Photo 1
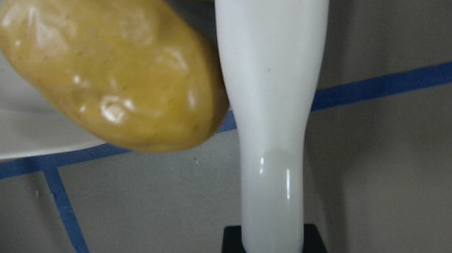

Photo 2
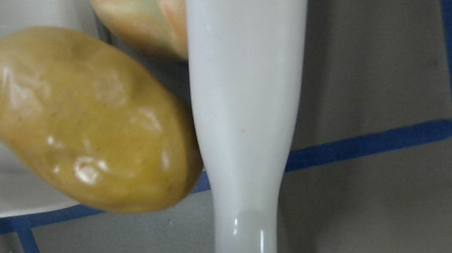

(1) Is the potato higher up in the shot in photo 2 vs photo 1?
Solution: No
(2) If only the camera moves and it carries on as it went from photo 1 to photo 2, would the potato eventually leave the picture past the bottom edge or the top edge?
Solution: The bottom edge
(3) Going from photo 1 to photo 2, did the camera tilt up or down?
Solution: Up
